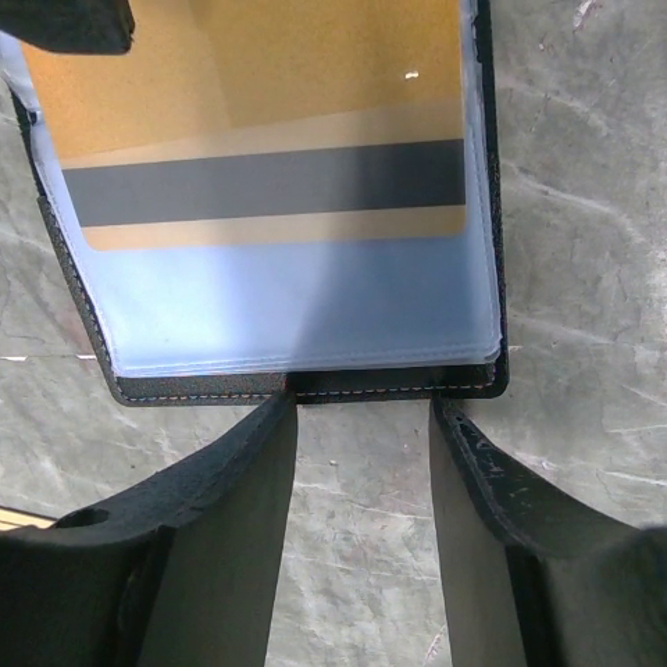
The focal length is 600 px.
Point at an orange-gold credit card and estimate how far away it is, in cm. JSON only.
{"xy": [267, 131], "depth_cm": 11.8}
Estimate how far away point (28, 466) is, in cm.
18.2
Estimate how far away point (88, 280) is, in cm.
13.9
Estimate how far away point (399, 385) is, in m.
0.143
